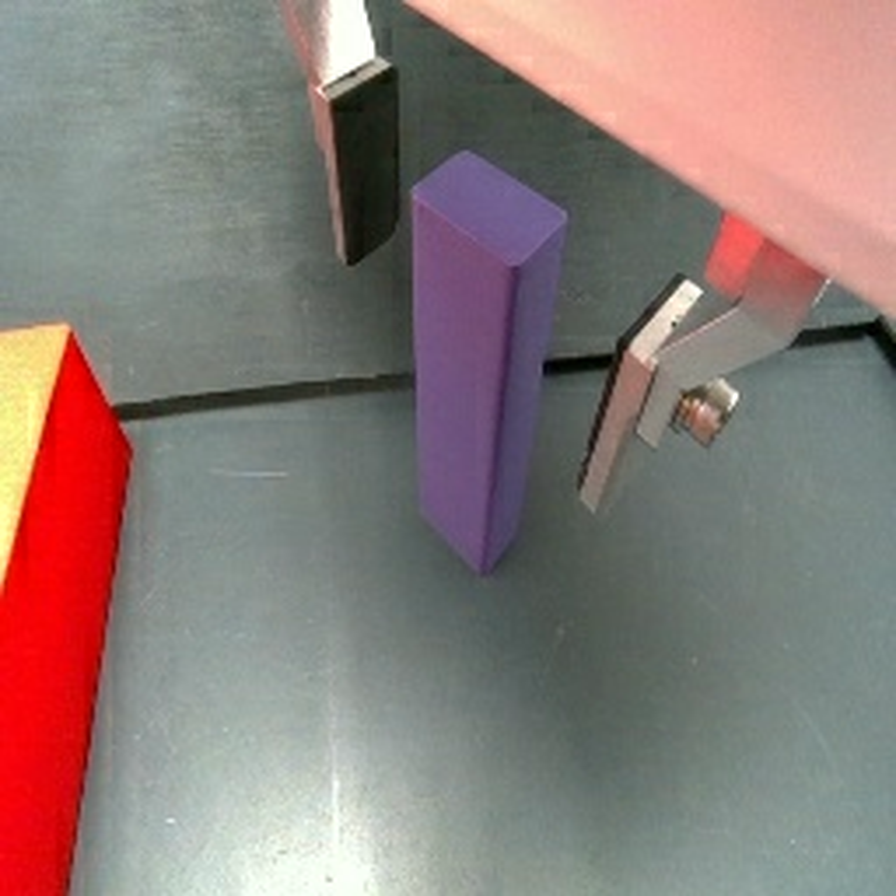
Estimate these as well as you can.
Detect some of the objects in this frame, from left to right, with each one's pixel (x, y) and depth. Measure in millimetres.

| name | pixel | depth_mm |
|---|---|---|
| red block | [64, 463] | 169 |
| purple rectangular block | [488, 246] | 118 |

